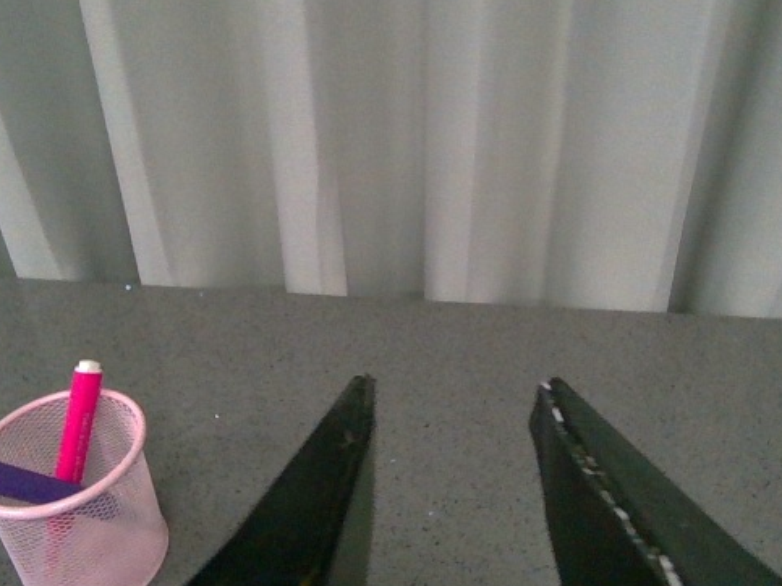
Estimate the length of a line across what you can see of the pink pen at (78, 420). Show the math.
Physical size ~ 6.5 cm
Opposite edges: (66, 481), (90, 361)
Apparent size = sqrt((90 - 66)**2 + (481 - 361)**2) = 122 px
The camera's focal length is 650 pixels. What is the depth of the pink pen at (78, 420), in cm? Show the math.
Distance from the camera = focal length * physical size / apparent size = 650 * 6.5 / 122 = 34.6 cm
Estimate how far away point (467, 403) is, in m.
0.508
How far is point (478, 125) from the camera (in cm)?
54.0
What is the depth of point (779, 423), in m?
0.481
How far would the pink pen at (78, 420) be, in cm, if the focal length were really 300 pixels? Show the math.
Distance from the camera = focal length * physical size / apparent size = 300 * 6.5 / 122 = 16.0 cm
